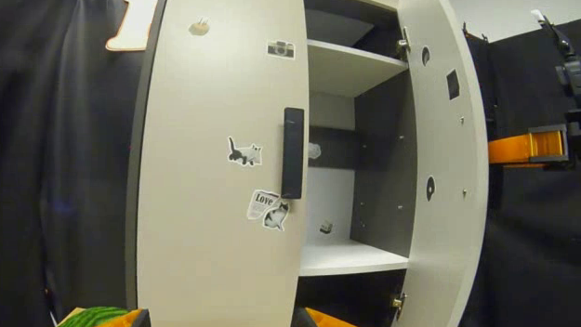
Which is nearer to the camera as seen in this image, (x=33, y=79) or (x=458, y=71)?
(x=458, y=71)

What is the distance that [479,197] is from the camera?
376 millimetres

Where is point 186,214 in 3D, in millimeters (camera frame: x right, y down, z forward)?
(-144, 80, 390)

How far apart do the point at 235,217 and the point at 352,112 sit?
53.7cm

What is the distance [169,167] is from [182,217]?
0.083 meters

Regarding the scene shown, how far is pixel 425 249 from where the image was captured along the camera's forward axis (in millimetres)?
476

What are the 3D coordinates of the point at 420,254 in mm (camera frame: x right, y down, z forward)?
(246, 178, 486)

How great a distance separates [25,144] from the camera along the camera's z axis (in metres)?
0.560

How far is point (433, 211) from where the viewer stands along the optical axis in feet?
1.556

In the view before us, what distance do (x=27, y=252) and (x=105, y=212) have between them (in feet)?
0.923

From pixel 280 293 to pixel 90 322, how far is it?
382 millimetres

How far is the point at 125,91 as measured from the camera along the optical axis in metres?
0.753

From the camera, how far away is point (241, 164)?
0.420 meters

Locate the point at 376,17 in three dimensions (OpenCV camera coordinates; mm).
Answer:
(222, -387, 605)

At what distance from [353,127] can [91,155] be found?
0.753 m

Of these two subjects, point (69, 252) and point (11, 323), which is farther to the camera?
point (69, 252)

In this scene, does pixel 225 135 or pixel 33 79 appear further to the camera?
pixel 33 79

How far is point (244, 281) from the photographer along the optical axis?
0.405 m

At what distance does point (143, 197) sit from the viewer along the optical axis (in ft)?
1.225

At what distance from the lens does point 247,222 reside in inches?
16.32

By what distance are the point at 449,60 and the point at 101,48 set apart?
0.936m
